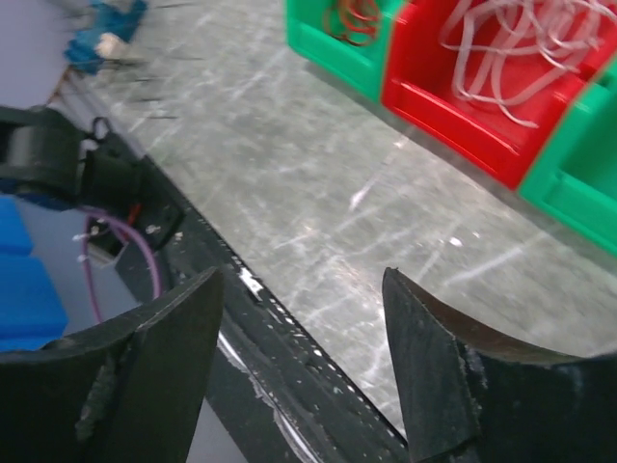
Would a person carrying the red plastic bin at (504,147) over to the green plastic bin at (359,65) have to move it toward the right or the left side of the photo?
left

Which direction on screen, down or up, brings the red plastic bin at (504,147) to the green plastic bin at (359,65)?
up

